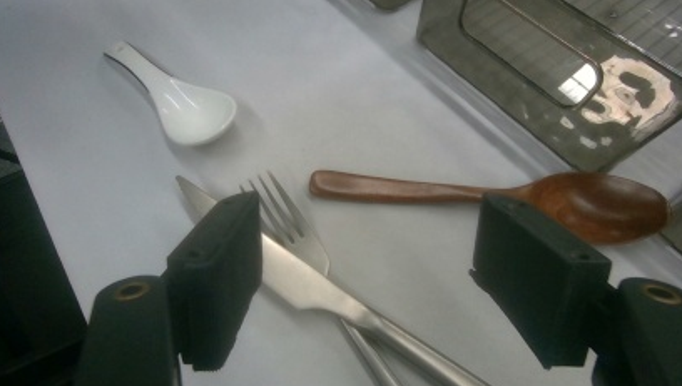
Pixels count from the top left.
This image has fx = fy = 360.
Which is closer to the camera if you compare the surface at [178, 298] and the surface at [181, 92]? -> The surface at [178, 298]
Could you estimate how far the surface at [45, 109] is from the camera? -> Approx. 23.6 cm
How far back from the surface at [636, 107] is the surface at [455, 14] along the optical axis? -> Approx. 5.1 cm
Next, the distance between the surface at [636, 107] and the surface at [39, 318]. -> Approx. 34.7 cm
